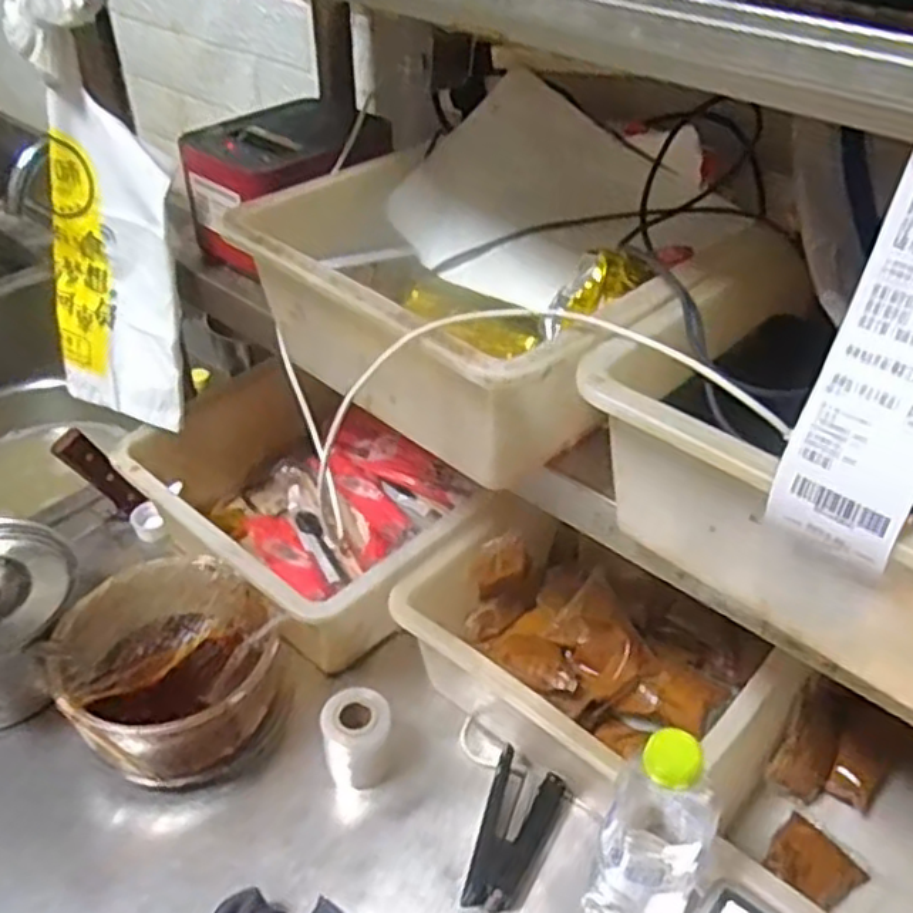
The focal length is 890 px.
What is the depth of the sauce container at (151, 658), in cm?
74.4
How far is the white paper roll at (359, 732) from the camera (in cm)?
71.3
